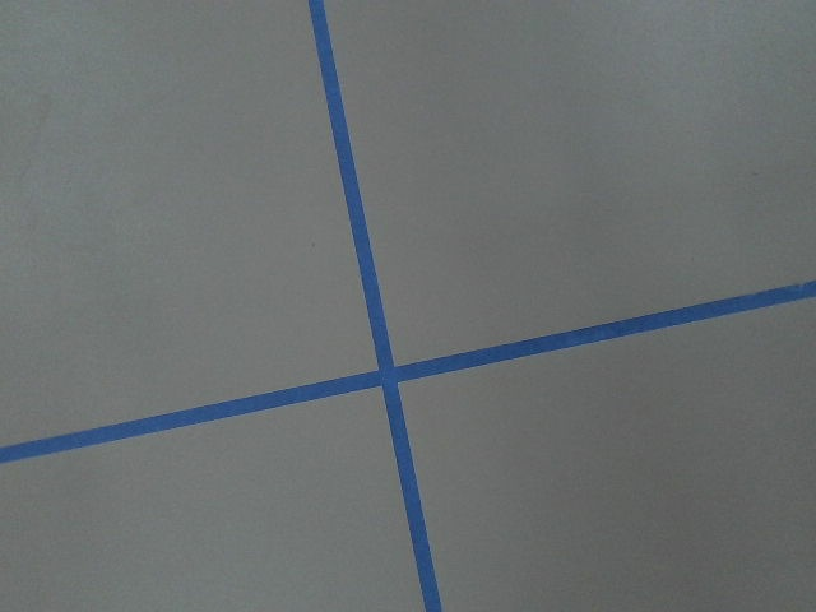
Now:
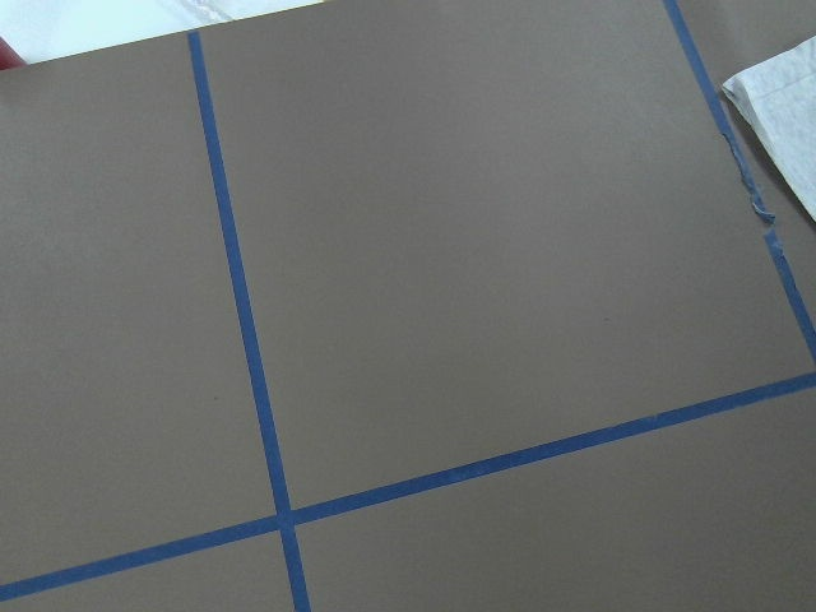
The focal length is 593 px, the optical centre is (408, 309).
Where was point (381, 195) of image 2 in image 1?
[499, 26]
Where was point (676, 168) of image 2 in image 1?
out of view
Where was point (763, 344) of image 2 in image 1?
out of view
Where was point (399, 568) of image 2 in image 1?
[508, 430]
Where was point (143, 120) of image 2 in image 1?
out of view
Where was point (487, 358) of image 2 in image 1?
[613, 215]
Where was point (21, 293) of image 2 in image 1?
[99, 126]
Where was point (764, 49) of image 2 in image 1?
out of view
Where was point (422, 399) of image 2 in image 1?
[538, 257]
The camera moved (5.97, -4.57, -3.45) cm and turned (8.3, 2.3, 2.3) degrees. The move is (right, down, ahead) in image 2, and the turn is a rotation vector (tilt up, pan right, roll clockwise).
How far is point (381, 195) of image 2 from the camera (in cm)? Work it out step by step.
Match in image 1: (499, 26)
Lens distortion: small
Corrected for the turn = (499, 26) rotated by (-8.3, -2.3, -2.3) degrees = (461, 124)
Shift in x = 461 − 381 = 80 px
Pixels from centre = 461 − 408 = 53 px
Depth = (focal length × move right − pixels from centre × move ahead) / shift = (593 × 5.97 − 53 × (-3.45)) / 80 = (3540.21 − (-182.85)) / 80 = 3723.06 / 80 = 46.5 cm
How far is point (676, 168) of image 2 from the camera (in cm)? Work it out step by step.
Match in image 1: out of view, so can't triangulate
Depth by eye ≈ 47.2 cm
